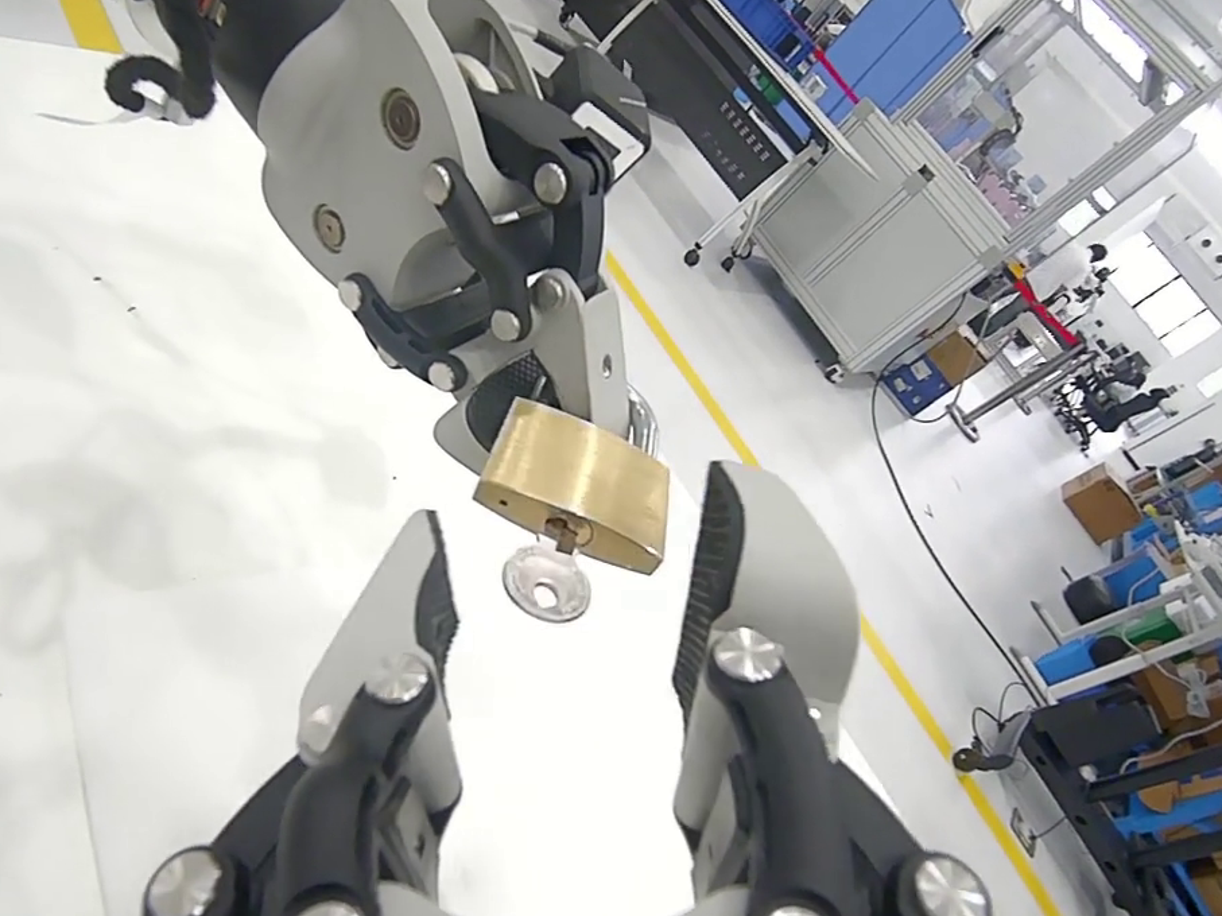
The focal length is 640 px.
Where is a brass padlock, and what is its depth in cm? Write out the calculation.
Position in the image: (571, 491)
Edge pixels: (491, 447), (665, 526)
Apparent size = √((665 - 491)² + (526 - 447)²) = 191 px
Actual size ≈ 4.6 cm
Distance from the camera = focal length × actual size / apparent size = 640 × 4.6 / 191 = 15.4 cm
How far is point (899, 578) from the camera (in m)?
2.41
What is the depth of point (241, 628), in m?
0.29
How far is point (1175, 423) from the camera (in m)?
5.25
